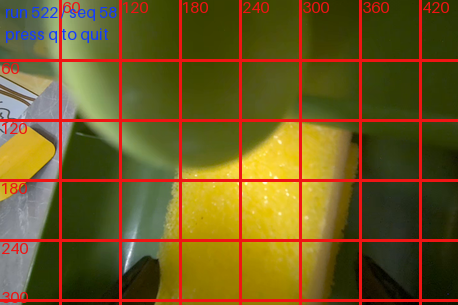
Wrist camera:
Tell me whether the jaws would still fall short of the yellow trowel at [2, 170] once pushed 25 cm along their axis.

No.

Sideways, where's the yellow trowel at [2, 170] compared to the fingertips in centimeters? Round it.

28 cm to the left.

